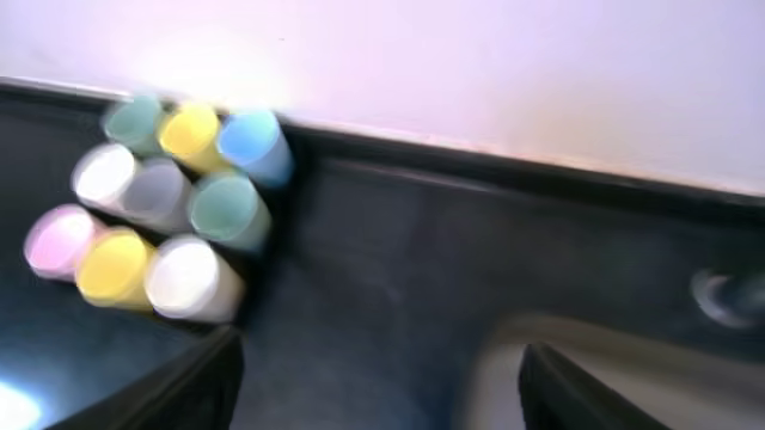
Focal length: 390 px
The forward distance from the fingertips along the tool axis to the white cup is 23.9cm.
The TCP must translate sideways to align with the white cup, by 19.8cm to the left.
